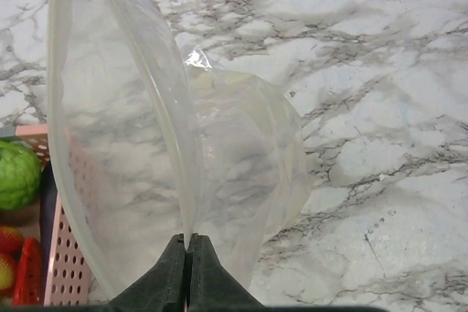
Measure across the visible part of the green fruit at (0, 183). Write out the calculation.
Real size ≈ 7.0 cm
Endpoints: (0, 141), (0, 209)
Size in pixels = 209 - 141 = 68 px
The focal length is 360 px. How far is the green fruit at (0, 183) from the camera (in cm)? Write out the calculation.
Depth = focal length * real size / size in pixels = 360 * 7.0 / 68 = 37.1 cm
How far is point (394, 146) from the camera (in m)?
0.37
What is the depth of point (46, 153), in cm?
40.3
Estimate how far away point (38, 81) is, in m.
0.49
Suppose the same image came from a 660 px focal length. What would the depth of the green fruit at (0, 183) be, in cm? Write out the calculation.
Depth = focal length * real size / size in pixels = 660 * 7.0 / 68 = 67.9 cm
